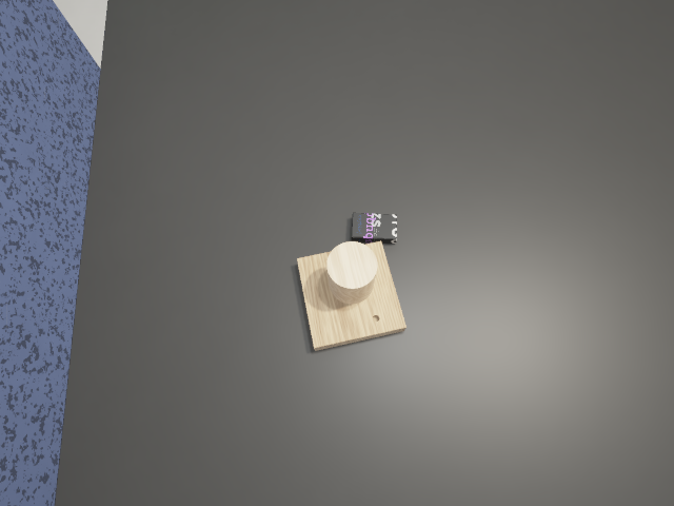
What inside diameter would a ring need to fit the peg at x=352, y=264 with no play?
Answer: 47 mm
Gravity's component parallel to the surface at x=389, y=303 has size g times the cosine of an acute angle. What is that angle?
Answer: 90 deg
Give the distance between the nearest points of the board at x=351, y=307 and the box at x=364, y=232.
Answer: 4 mm
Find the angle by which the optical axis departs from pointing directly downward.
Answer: 23 deg
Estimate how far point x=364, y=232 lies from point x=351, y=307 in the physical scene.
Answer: 87 mm
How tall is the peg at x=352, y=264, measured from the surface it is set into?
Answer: 50 mm
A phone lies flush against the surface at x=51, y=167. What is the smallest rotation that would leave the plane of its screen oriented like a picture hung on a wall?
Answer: 0 deg
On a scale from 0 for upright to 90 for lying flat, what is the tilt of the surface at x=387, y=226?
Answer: 90 deg
